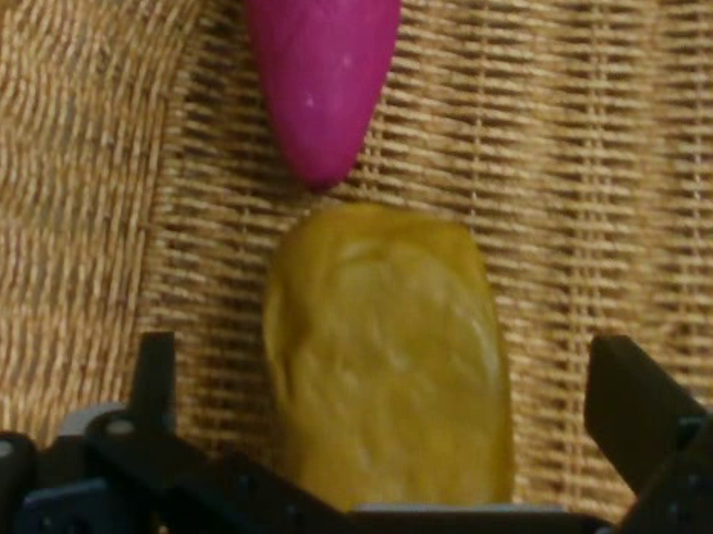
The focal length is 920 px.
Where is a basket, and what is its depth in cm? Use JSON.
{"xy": [95, 193], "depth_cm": 26.1}
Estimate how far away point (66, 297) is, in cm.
25.0
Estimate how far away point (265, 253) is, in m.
0.26
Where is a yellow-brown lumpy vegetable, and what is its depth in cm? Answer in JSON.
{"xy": [384, 340], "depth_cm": 20.3}
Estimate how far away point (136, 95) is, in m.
0.27
